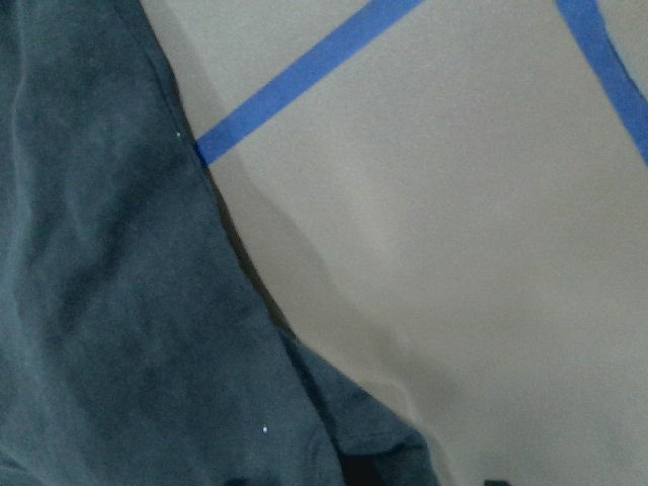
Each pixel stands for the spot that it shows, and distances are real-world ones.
The spot at pixel <118, 471> lies at a distance from the spot at pixel <27, 195> of about 11.1 cm.
The spot at pixel <513, 304> lies at a distance from the spot at pixel <195, 103> of about 13.5 cm.
The spot at pixel <15, 87> lies at a distance from the spot at pixel <336, 170> of about 12.6 cm.
